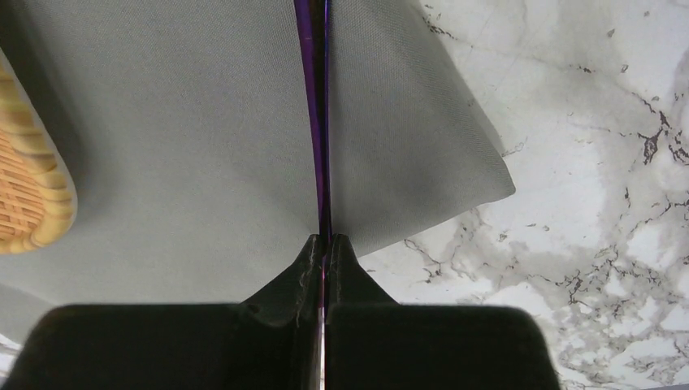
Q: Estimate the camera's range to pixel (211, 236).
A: I'd say 18.1 centimeters.
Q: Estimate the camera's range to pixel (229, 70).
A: I'd say 11.5 centimeters.
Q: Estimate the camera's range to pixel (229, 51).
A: I'd say 11.0 centimeters.
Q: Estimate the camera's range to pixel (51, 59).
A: I'd say 11.8 centimeters.
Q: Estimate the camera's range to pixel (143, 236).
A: I'd say 18.4 centimeters.
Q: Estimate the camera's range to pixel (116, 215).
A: I'd say 17.4 centimeters.
